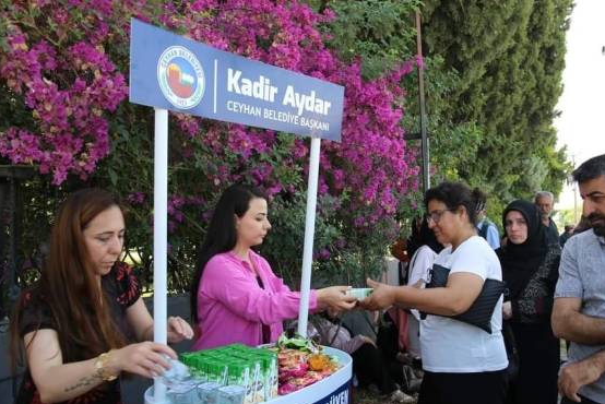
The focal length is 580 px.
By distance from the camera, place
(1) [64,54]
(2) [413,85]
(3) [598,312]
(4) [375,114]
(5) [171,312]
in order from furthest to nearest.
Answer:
(2) [413,85], (4) [375,114], (5) [171,312], (1) [64,54], (3) [598,312]

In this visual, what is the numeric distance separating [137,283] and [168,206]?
1128mm

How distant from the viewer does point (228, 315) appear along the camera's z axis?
247 centimetres

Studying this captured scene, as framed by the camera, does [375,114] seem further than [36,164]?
Yes

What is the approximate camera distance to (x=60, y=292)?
5.96ft

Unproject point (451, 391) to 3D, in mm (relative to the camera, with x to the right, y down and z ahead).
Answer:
(694, 882, 2627)

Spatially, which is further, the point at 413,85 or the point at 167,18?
the point at 413,85

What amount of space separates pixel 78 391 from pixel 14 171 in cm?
147

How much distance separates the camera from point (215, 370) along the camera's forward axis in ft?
6.22

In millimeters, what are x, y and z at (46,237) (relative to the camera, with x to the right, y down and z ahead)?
(-1425, 199, 3272)

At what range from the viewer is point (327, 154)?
14.6 feet

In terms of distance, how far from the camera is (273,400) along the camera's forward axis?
75.2 inches

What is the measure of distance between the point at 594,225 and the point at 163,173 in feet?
5.28

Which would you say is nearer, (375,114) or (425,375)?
(425,375)

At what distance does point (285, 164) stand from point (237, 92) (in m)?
1.63

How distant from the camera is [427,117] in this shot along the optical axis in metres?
6.27

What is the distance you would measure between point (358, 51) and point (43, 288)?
3648 millimetres

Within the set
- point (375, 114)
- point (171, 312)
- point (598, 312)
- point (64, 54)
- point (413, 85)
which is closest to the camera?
point (598, 312)

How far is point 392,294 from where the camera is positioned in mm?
2708

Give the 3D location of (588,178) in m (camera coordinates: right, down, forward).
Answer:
(1.10, -0.09, 2.17)

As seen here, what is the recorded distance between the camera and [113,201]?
6.49 feet

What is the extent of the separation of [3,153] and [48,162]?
0.19 meters

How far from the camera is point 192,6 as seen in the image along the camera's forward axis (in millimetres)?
3372
